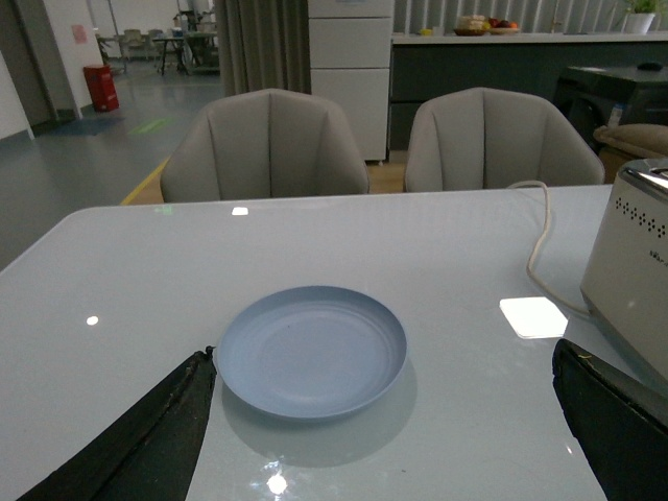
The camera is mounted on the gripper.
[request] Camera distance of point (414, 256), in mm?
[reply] 638 millimeters.
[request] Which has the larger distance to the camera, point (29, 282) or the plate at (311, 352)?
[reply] Point (29, 282).
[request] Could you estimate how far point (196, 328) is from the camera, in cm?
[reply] 49.9 centimeters.
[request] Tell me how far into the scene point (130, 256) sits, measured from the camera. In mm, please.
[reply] 660 millimeters.
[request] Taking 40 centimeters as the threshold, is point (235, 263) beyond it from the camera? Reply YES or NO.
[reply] YES.
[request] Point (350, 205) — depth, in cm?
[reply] 81.2 centimeters.
